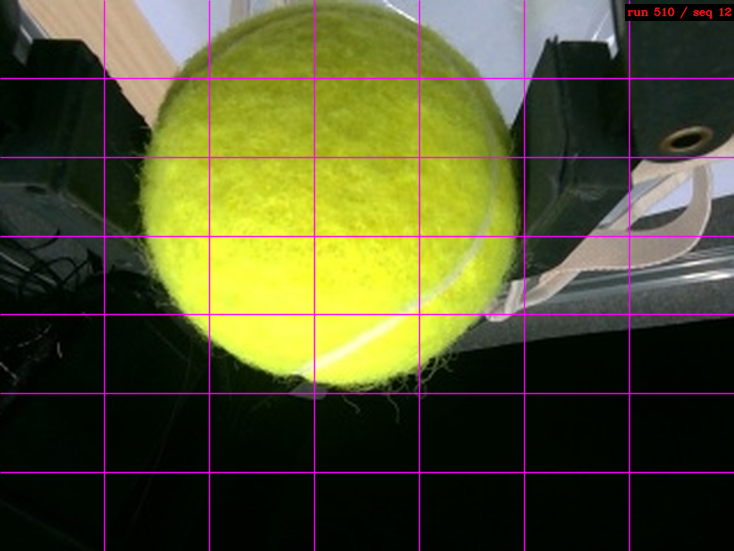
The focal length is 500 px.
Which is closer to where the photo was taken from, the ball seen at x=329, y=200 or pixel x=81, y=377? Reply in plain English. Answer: Of pixel x=81, y=377 and the ball seen at x=329, y=200, the one nearer the lens is the ball seen at x=329, y=200.
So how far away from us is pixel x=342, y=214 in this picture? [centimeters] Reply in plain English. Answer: The range from the camera to pixel x=342, y=214 is 6.6 centimetres.
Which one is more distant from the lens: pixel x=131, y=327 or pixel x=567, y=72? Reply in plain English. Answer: Ranking pixel x=131, y=327 and pixel x=567, y=72 by depth, the farther comes out as pixel x=131, y=327.
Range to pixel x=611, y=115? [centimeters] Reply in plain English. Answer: Pixel x=611, y=115 has a depth from the camera of 6.6 centimetres.
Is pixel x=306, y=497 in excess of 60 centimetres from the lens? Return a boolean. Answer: true
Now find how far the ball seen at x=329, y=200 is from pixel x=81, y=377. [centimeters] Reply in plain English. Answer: The distance of pixel x=81, y=377 from the ball seen at x=329, y=200 is about 150.0 centimetres.
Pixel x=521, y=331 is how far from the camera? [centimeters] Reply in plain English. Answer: Measured from the camera, pixel x=521, y=331 is 132.8 centimetres away.
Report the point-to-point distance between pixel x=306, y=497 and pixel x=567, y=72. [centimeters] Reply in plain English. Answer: The real-world distance between pixel x=306, y=497 and pixel x=567, y=72 is approximately 122.9 centimetres.
